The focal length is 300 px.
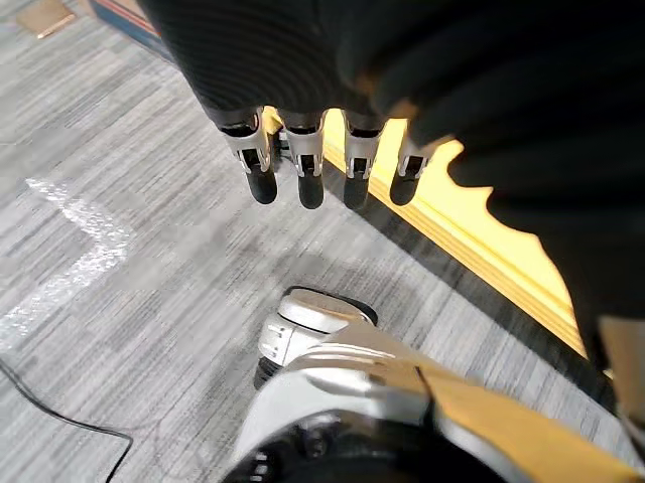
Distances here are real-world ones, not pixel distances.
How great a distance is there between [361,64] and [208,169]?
0.606 m

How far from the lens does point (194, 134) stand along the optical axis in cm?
62.1

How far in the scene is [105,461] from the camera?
0.432m

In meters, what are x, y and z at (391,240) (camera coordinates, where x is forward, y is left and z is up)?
(0.602, -0.119, 0.017)

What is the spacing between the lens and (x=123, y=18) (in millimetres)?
671

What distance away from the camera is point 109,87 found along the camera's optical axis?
63.8cm

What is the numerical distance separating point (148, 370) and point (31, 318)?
0.657 ft

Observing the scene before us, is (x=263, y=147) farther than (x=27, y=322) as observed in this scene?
No

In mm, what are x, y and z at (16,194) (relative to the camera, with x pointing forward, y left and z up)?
(535, 556, 97)

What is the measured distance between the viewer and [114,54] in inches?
26.29

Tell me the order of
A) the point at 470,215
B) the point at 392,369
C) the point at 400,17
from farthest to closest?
the point at 470,215, the point at 392,369, the point at 400,17

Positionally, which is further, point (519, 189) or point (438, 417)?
point (438, 417)

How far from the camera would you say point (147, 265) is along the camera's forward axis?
0.527m

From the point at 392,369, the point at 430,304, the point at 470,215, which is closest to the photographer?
the point at 392,369

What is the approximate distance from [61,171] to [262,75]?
0.693 m

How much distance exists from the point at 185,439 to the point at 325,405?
17.67 inches

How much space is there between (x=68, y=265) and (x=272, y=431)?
0.567 meters

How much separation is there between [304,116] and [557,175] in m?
0.069

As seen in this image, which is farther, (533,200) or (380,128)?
(380,128)

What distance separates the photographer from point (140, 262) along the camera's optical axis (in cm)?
52.7

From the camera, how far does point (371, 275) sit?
0.575m

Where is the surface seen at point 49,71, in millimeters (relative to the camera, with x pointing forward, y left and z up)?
(635, 592, 373)

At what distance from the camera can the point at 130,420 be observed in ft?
1.481
